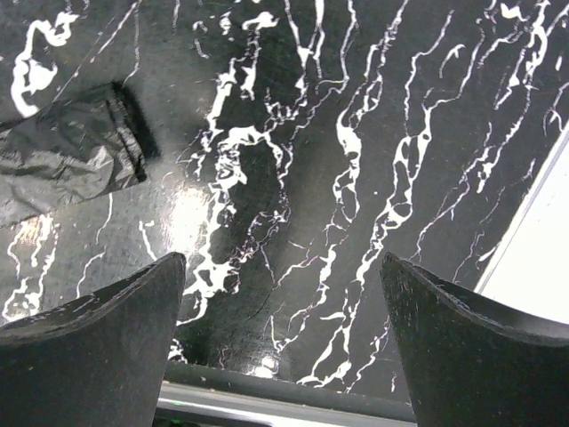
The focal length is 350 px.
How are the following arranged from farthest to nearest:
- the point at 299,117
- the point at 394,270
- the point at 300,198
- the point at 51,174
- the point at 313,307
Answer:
1. the point at 313,307
2. the point at 300,198
3. the point at 299,117
4. the point at 51,174
5. the point at 394,270

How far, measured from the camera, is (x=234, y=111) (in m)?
0.25

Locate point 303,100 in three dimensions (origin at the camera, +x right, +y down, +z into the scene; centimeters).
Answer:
(1.1, -8.6, 25.6)

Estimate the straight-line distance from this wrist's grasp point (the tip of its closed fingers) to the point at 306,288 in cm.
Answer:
16.5

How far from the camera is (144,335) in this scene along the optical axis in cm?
10.7

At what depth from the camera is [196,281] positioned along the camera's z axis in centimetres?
28.9

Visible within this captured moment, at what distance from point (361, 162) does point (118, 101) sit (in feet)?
0.58

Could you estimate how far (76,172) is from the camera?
0.21 meters

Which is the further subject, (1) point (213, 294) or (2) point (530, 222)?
(2) point (530, 222)

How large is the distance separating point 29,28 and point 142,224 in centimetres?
14.3

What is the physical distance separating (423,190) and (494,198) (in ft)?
0.23

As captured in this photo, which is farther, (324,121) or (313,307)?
(313,307)

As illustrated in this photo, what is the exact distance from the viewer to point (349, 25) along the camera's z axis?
0.24m

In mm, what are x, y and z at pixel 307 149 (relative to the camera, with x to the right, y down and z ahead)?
(15, -52, 268)

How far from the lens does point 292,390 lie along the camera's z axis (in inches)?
13.55

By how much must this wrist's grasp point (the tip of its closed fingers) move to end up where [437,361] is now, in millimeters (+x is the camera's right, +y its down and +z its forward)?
(43, 20, -55)

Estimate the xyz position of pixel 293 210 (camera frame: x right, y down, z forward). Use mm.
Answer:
(5, -6, 283)

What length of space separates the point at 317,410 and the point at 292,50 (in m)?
0.34

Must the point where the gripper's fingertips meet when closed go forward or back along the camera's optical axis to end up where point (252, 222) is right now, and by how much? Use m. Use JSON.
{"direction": "forward", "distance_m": 0.131}

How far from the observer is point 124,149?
211mm

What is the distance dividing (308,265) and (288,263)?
0.02 m

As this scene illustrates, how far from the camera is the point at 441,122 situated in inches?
10.94

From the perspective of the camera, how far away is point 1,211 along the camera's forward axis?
8.62 inches

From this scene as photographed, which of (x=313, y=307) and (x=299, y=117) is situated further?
(x=313, y=307)

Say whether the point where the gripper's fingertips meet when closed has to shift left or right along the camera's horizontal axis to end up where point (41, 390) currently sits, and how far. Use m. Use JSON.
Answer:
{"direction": "left", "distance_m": 0.043}

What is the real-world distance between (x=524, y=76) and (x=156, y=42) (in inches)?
11.06

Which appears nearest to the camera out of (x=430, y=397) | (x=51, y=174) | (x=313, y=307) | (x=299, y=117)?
(x=430, y=397)
